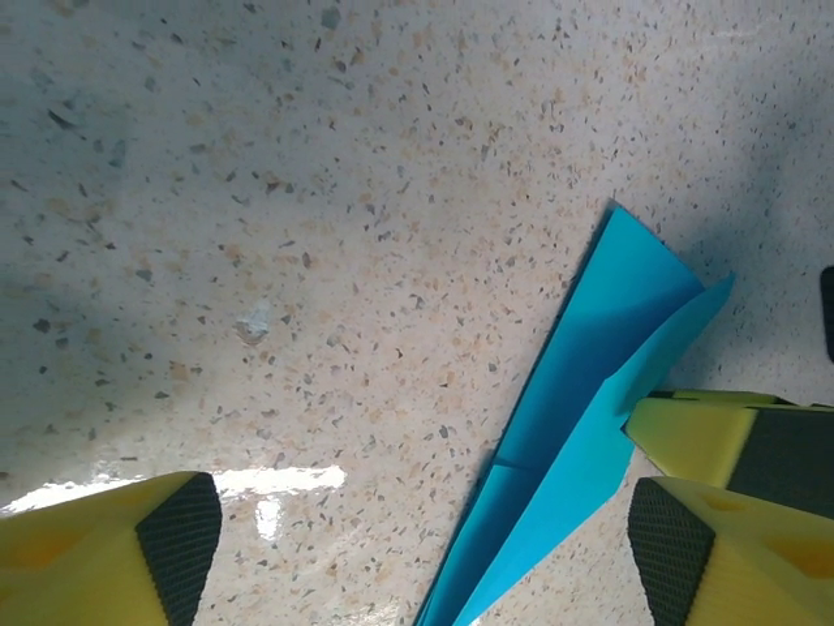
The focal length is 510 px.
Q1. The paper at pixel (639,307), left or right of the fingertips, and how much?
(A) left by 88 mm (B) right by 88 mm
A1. (B) right by 88 mm

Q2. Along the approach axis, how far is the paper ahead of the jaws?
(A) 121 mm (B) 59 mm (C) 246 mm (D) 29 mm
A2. (A) 121 mm

